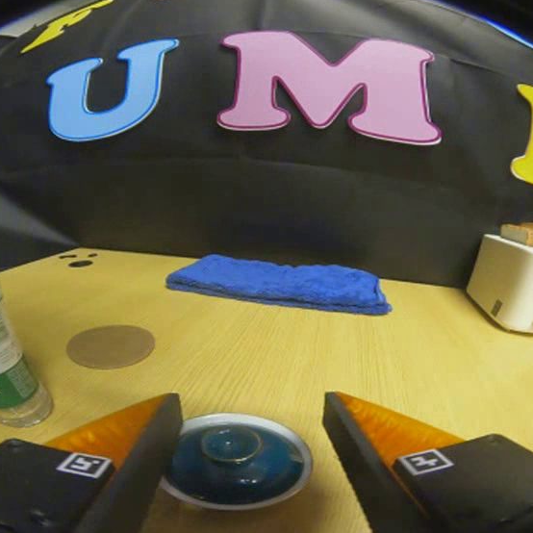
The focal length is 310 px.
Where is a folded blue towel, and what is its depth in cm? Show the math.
Position in the image: (277, 283)
Opposite edges: (172, 272), (383, 293)
Apparent size = sqrt((383 - 172)^2 + (293 - 272)^2) = 212 px
Real size: about 35.4 cm
Distance from the camera = focal length * real size / apparent size = 310 * 35.4 / 212 = 51.8 cm
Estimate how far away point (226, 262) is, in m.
0.592
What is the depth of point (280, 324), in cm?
39.4
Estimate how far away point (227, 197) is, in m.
0.589
